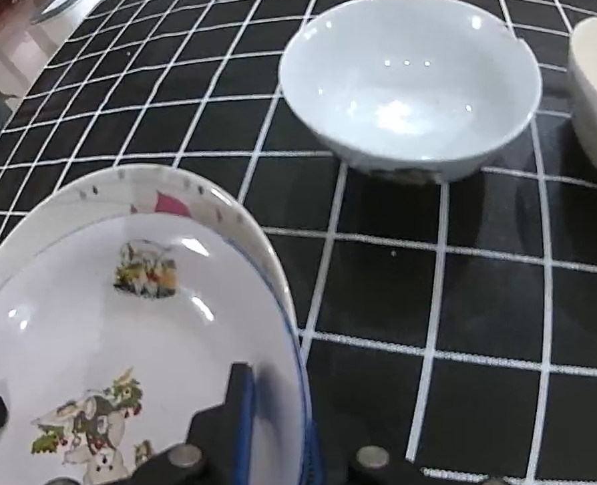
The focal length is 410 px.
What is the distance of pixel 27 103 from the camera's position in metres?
0.342

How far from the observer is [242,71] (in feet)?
0.863

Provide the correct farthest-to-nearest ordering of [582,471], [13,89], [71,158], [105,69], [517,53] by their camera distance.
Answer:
[13,89] → [105,69] → [71,158] → [517,53] → [582,471]

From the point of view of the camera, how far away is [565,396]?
0.427 feet

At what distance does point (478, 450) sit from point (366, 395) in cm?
5.1

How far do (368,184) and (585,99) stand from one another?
11.3 centimetres

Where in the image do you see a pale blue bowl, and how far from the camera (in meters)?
[409, 85], 0.193 meters

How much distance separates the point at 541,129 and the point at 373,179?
10.2 cm

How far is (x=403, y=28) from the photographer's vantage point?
0.185 meters

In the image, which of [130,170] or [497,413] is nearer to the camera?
[497,413]

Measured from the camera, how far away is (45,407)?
0.479ft

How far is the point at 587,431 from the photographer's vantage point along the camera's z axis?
0.120 m

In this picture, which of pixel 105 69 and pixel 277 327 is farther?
pixel 105 69

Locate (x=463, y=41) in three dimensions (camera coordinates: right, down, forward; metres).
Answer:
(0.082, -0.101, 0.174)

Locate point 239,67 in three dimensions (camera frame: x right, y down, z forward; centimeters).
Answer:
(-4.0, -12.3, 26.6)

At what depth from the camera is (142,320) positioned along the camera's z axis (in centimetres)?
15.8

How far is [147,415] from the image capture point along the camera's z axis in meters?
0.138
